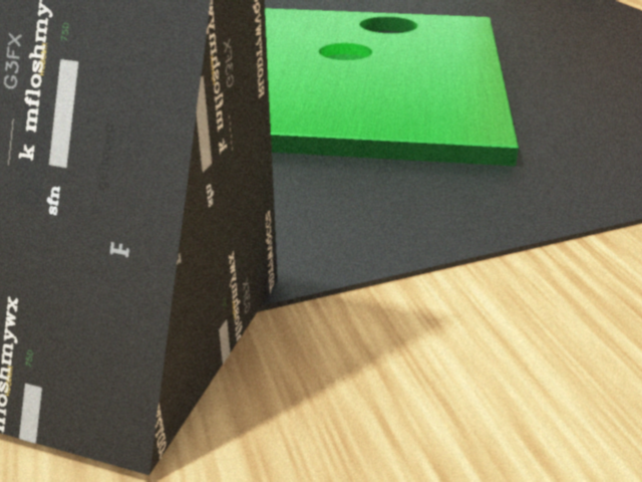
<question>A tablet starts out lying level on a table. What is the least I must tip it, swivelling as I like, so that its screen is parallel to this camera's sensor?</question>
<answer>57 degrees.</answer>
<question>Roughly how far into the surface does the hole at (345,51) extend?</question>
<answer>0.6 centimeters.</answer>
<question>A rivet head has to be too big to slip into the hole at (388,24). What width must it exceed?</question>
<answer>3.3 centimeters.</answer>
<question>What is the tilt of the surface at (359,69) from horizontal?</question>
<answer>0 degrees.</answer>
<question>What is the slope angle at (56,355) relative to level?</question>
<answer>62 degrees.</answer>
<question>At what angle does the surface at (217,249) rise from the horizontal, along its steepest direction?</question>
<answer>90 degrees.</answer>
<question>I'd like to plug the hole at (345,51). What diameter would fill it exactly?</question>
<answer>2.7 centimeters.</answer>
